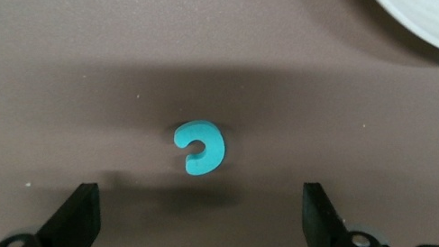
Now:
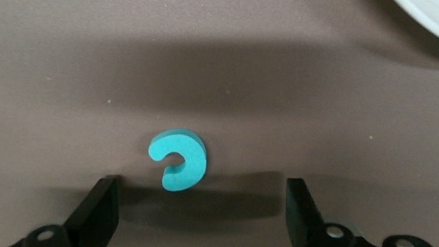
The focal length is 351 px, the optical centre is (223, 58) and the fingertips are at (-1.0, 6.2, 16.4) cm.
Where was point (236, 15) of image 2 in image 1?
[249, 21]
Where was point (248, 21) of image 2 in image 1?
[259, 25]
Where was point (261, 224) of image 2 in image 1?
[275, 212]
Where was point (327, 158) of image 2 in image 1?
[332, 151]
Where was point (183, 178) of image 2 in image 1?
[204, 164]
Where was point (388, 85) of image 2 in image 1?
[378, 80]
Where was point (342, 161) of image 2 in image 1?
[346, 155]
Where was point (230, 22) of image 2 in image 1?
[244, 26]
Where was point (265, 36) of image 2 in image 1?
[274, 39]
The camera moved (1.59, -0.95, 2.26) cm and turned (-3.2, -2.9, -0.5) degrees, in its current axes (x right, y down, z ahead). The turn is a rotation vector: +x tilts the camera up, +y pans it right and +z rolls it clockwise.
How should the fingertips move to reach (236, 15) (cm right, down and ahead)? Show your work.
Same point in image 1: (249, 21)
Lens distortion: small
Without the rotation = (249, 21) rotated by (3.2, 2.9, 0.5) degrees = (268, 1)
Disparity in x = 268 - 236 = 32 px
Pixels from centre = 268 - 223 = 45 px
Depth = (focal length · move right - pixels from centre · move ahead) / disparity = (351 · 1.59 - 45 · 2.26) / 32 = (558.09 - 101.7) / 32 = 456.39 / 32 = 14.3 cm
Right of the camera = (x - centre x) · depth / focal length = (236 - 223) · 14.3 / 351 = 0.5 cm
Down from the camera = (y - centre y) · depth / focal length = (15 - 58) · 14.3 / 351 = -1.8 cm
From the fingertips = (right, down, depth) - fingertips = (0.5, -1.8, 14.3) - (-1.0, 6.2, 16.4) = (1.5, -8.0, -2.1) cm
Between the fingers? no
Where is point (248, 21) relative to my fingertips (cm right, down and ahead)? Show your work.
Same point in image 1: (259, 25)
Lens distortion: small
Without the rotation = (259, 25) rotated by (3.2, 2.9, 0.5) degrees = (278, 5)
Disparity in x = 278 - 248 = 30 px
Pixels from centre = 278 - 223 = 55 px
Depth = (focal length · move right - pixels from centre · move ahead) / disparity = (351 · 1.59 - 55 · 2.26) / 30 = (558.09 - 124.3) / 30 = 433.79 / 30 = 14.5 cm
Right of the camera = (x - centre x) · depth / focal length = (248 - 223) · 14.5 / 351 = 1.0 cm
Down from the camera = (y - centre y) · depth / focal length = (21 - 58) · 14.5 / 351 = -1.5 cm
From the fingertips = (right, down, depth) - fingertips = (1.0, -1.5, 14.5) - (-1.0, 6.2, 16.4) = (2.0, -7.7, -1.9) cm
Between the fingers? no
